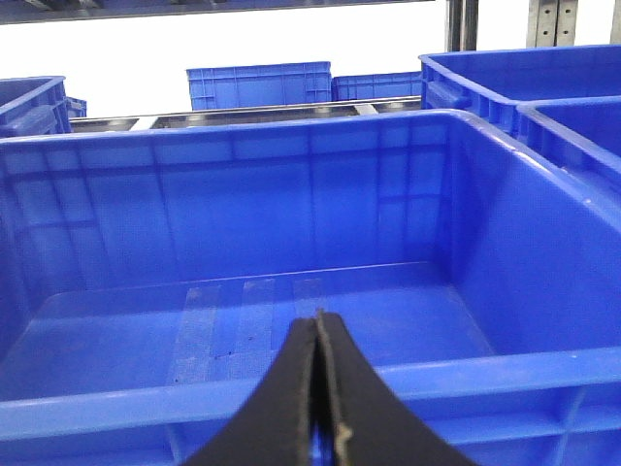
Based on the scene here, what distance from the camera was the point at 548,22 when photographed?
3.761 feet

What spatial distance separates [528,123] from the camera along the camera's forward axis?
405 millimetres

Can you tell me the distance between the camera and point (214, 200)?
433mm

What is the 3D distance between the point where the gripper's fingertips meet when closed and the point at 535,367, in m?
0.08

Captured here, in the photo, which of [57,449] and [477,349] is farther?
[477,349]

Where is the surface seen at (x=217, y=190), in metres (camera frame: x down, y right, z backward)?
(-0.029, -0.087, -0.429)

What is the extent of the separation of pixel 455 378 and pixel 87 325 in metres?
0.37

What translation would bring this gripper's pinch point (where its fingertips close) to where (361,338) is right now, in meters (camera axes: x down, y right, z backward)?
(0.063, 0.038, -0.273)

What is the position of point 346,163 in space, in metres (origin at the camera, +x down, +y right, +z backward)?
(-0.053, 0.029, -0.427)

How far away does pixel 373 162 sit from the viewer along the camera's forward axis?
42.9cm

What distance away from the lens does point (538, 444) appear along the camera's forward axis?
0.18m

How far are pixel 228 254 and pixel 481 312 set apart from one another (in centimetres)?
23.4

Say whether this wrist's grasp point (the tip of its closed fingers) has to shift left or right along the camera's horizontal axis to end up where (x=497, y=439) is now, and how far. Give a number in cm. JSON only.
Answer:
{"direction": "right", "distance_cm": 6.2}

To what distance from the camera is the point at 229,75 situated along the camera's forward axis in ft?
4.09

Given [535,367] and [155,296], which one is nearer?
[535,367]

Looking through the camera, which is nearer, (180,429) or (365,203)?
(180,429)

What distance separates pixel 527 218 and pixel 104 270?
0.37 metres

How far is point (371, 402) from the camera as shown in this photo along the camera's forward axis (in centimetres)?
7.7

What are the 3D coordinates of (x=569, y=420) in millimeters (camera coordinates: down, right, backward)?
(68, 88, -165)

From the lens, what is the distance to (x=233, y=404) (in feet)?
0.47

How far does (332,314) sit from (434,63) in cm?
59.6

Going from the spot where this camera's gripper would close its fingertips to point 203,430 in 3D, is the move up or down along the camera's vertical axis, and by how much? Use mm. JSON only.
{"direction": "down", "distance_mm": 34}

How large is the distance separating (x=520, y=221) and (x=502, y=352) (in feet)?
0.33

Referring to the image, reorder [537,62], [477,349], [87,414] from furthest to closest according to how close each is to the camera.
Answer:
[537,62]
[477,349]
[87,414]

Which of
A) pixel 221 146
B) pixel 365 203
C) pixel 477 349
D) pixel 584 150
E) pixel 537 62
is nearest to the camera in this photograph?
pixel 584 150

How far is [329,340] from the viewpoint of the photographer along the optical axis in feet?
0.32

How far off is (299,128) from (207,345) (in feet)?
0.65
